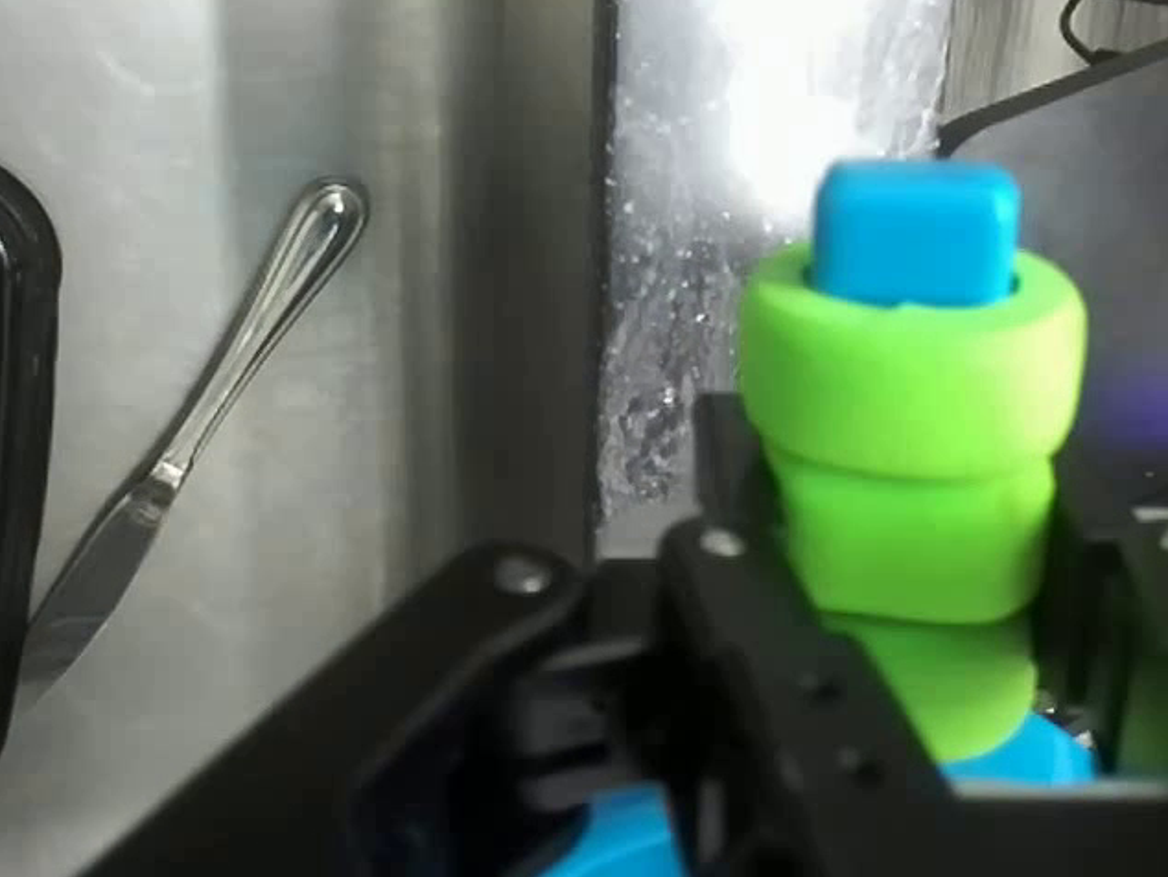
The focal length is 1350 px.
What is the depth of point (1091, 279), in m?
0.396
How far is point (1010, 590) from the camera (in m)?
0.143
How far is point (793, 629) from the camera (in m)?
0.107
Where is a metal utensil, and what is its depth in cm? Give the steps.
Position in the image: (317, 236)
Edge pixels: (18, 688), (351, 183)
Size in the image = sqrt((351 - 18)**2 + (688 - 183)**2) = 605 px
Real size ~ 19.5 cm
Depth = focal length * real size / size in the image = 1350 * 19.5 / 605 = 43.5 cm
